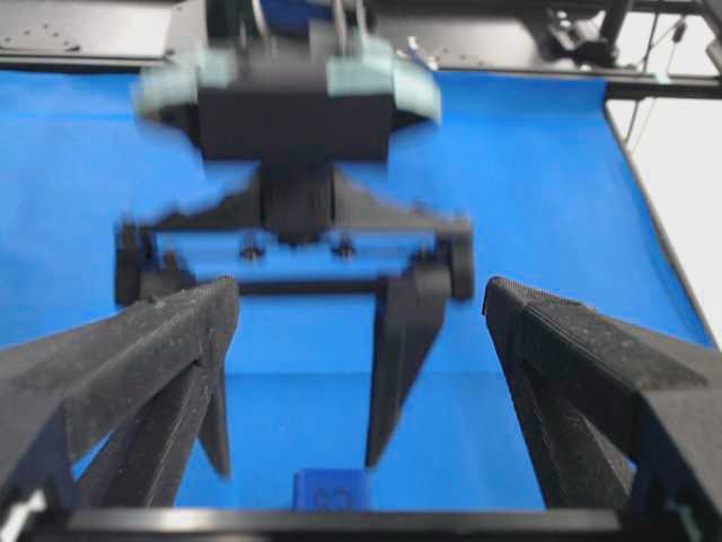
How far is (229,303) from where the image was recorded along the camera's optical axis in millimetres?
161

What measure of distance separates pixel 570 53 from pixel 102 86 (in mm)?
455

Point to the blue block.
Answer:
(328, 490)

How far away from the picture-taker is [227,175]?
1.873 ft

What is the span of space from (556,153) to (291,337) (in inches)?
11.73

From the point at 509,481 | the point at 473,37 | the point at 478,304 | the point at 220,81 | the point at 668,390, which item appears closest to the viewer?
the point at 668,390

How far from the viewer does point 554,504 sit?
0.12 m

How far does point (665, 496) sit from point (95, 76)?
0.65 m

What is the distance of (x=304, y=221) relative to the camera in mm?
272

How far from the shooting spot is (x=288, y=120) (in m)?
0.23

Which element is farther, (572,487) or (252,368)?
(252,368)

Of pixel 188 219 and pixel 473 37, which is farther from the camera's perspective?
pixel 473 37

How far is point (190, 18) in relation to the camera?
67.4 centimetres

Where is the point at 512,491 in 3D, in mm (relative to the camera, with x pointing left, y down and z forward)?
(-96, 132, 420)

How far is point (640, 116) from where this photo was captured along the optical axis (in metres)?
0.66

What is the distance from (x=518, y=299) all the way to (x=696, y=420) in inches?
2.08

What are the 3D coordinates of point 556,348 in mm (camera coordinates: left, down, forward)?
(-34, 13, 116)

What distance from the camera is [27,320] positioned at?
47.0cm
